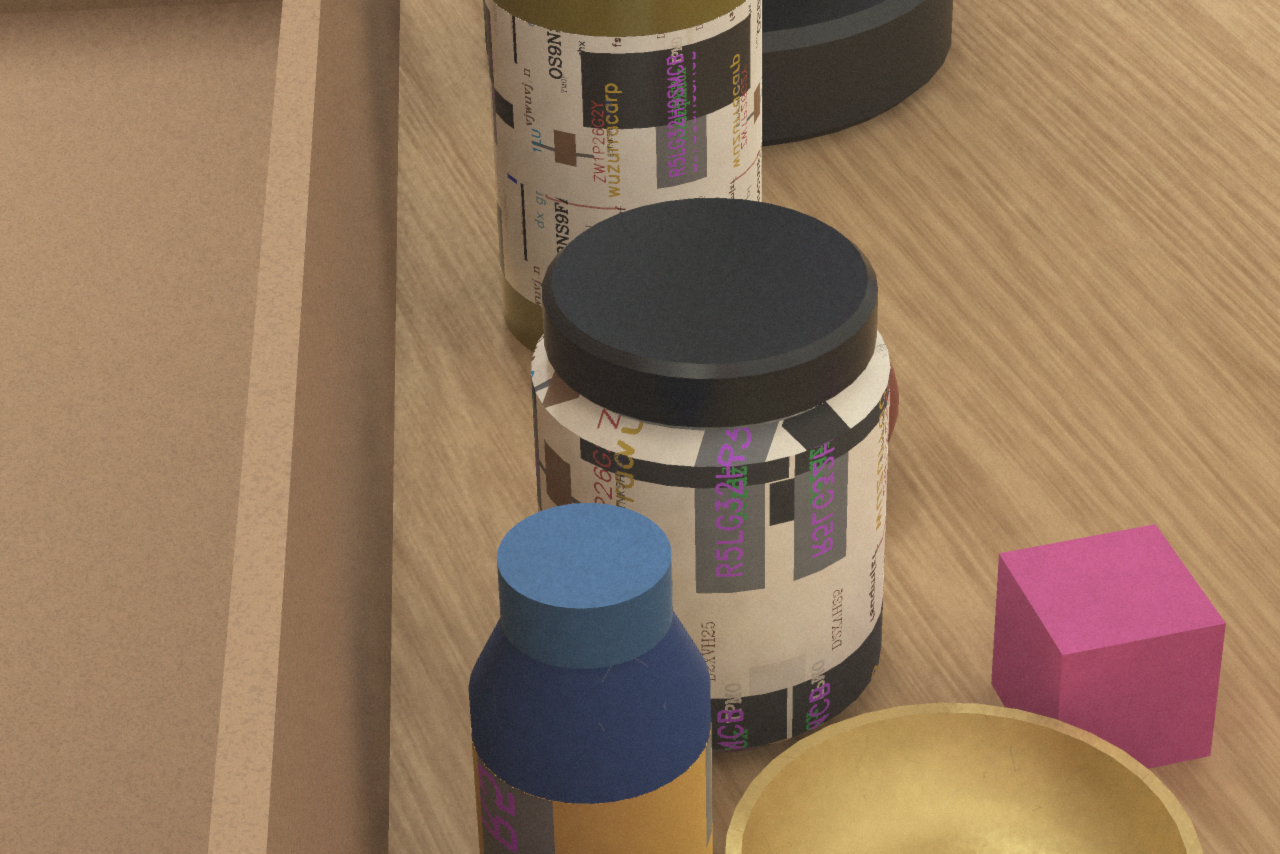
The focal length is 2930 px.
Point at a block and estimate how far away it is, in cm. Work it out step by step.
Position in the image: (1111, 643)
Edge pixels: (994, 637), (1222, 650)
Span in the image = √((1222 - 994)² + (650 - 637)²) = 228 px
Actual span ≈ 4.8 cm
Distance = focal length × actual span / span in the image = 2930 × 4.8 / 228 = 61.7 cm
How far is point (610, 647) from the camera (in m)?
0.495
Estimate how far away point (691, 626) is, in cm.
57.3
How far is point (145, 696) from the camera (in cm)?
61.3
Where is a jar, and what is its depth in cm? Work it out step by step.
Position in the image: (731, 439)
Edge pixels: (536, 475), (886, 475)
Span in the image = 886 - 536 = 350 px
Actual span ≈ 6.9 cm
Distance = focal length × actual span / span in the image = 2930 × 6.9 / 350 = 57.8 cm
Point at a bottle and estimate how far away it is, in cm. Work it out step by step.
Position in the image: (590, 695)
Edge pixels: (470, 680), (709, 677)
Span in the image = √((709 - 470)² + (680 - 677)²) = 239 px
Actual span ≈ 4.2 cm
Distance = focal length × actual span / span in the image = 2930 × 4.2 / 239 = 51.5 cm
